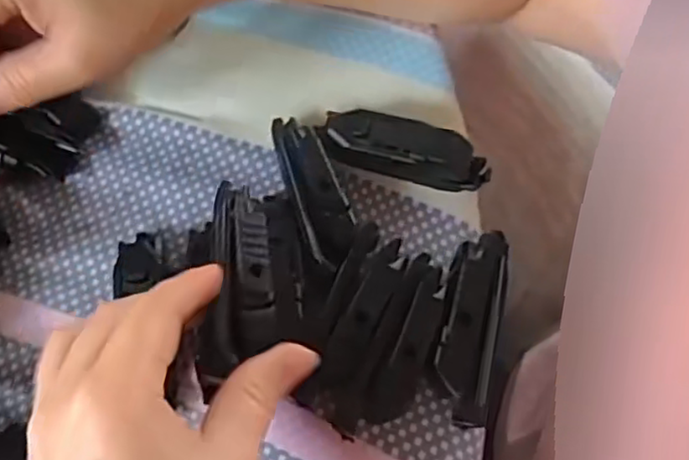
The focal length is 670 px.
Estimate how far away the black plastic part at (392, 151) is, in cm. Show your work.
Opposite edges: (316, 130), (489, 173)
Physical size: about 8.0 cm
Apparent size = sqrt((489 - 316)^2 + (173 - 130)^2) = 178 px
Distance = focal length * physical size / apparent size = 670 * 8.0 / 178 = 30.1 cm
